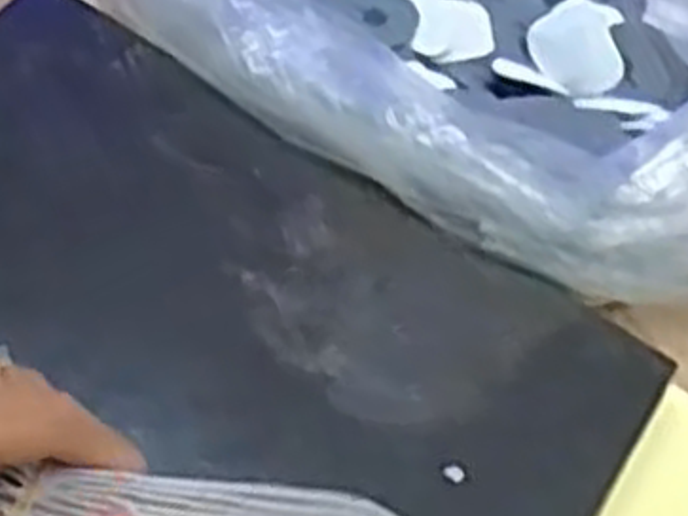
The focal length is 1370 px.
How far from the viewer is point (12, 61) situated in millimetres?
531

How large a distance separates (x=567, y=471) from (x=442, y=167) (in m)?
0.116

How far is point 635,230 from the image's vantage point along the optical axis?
510mm

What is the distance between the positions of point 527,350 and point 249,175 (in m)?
0.121

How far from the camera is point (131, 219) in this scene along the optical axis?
0.501 metres

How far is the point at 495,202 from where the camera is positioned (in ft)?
1.672

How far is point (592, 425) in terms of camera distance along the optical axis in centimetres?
49.4

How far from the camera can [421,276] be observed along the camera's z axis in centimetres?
50.8

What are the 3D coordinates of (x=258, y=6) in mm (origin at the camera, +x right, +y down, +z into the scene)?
(-34, -101, 544)

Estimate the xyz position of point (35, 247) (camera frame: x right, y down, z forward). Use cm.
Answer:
(-11.1, -0.4, 48.2)

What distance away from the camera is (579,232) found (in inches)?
19.86

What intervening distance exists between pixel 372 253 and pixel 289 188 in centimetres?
4.0

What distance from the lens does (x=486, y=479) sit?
0.474 m

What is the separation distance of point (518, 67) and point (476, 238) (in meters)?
0.107

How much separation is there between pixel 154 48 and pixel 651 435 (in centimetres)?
24.0

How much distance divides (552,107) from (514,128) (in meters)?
0.033

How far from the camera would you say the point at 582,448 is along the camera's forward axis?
19.23 inches

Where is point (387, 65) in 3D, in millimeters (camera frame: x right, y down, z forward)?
(17, -79, 562)
